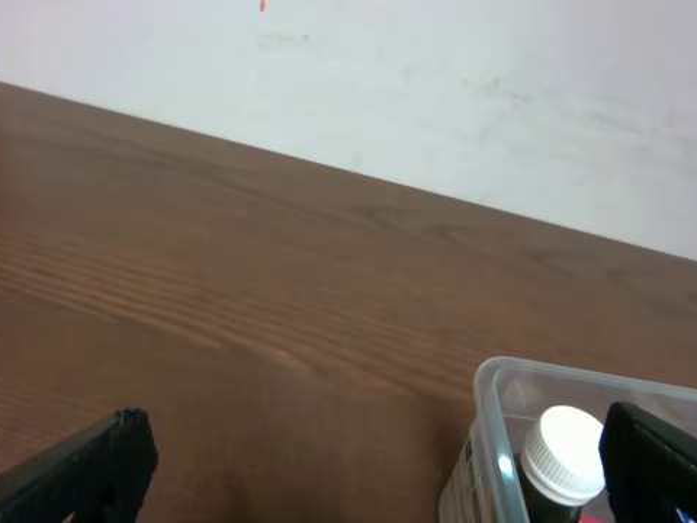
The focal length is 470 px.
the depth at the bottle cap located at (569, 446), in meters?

About 0.162 meters

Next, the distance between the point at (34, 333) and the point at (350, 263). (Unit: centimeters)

About 24.6 centimeters

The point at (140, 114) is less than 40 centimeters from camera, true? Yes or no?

No

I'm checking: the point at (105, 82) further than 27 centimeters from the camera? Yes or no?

Yes

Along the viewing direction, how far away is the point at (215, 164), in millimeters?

About 550 millimeters

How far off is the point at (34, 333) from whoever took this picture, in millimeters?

About 304 millimeters

